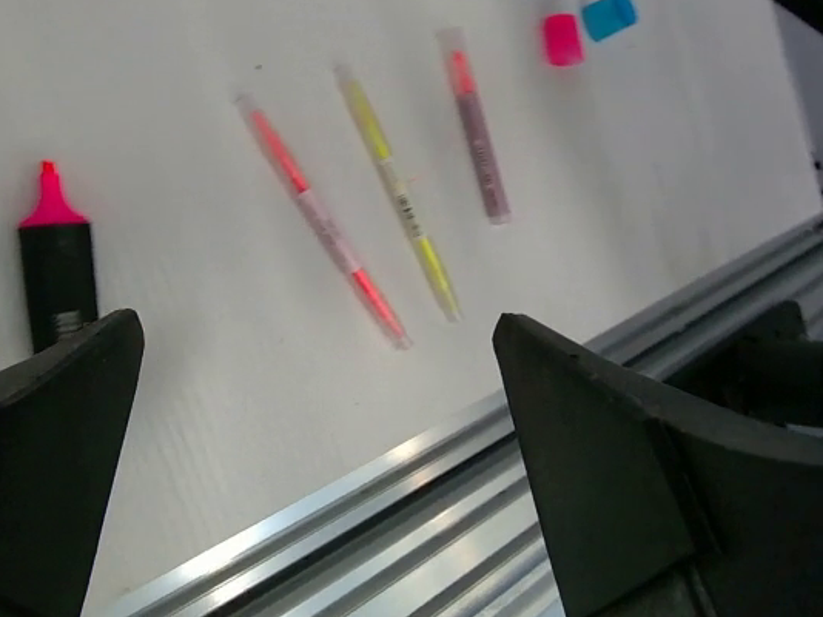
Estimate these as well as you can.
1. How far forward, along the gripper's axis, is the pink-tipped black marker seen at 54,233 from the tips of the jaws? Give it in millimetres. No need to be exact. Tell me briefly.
Around 74 mm to go.
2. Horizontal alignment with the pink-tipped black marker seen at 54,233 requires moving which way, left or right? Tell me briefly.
Left, I think.
